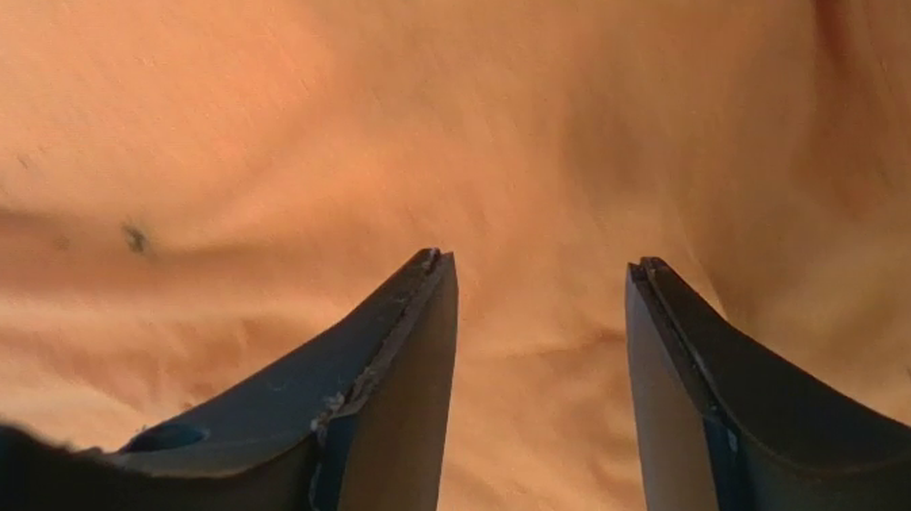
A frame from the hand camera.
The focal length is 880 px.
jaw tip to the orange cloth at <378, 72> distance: 0.052 meters.
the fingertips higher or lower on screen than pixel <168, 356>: Higher.
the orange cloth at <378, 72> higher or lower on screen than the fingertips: Higher.
